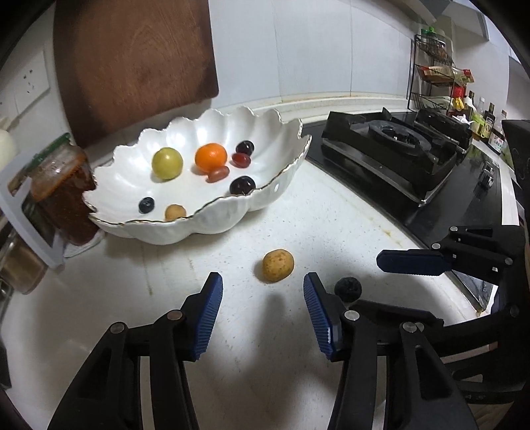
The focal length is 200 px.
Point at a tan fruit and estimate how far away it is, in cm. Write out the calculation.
Position in the image: (278, 265)
Edge pixels: (261, 270), (294, 260)
Apparent size = √((294 - 261)² + (270 - 260)²) = 34 px
Actual size ≈ 2.7 cm
Depth = focal length · actual size / apparent size = 200 · 2.7 / 34 = 15.9 cm
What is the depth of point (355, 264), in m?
0.17
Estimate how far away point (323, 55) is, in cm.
35.3
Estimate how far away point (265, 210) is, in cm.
22.7
